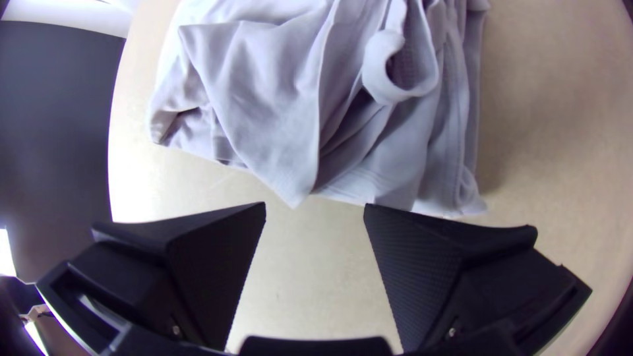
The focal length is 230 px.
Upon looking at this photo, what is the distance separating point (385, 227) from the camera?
94 mm

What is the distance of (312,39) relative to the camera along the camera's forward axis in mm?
112

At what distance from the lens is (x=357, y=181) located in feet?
0.410

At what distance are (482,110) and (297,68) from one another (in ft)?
0.404

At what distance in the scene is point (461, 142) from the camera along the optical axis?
0.326 feet

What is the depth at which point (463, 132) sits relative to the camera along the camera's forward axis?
99 mm

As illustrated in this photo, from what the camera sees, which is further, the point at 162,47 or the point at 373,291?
the point at 162,47

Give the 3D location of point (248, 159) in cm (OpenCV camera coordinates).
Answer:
(-4.2, 0.6, 13.7)

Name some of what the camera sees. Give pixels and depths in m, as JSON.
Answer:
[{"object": "wrinkled shirt", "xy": [270, 99], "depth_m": 0.125}]

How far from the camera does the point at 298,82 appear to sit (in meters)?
0.119

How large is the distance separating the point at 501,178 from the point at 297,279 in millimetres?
184

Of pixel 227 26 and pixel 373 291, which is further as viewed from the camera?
pixel 373 291

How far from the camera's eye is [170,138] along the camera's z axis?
0.716 ft

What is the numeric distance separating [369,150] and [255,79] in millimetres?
75

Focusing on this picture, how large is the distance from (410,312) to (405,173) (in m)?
0.068

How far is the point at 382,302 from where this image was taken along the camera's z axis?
15.0cm

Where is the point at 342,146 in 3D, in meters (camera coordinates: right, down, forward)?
(0.015, -0.002, 0.123)

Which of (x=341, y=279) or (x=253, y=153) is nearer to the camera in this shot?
(x=253, y=153)
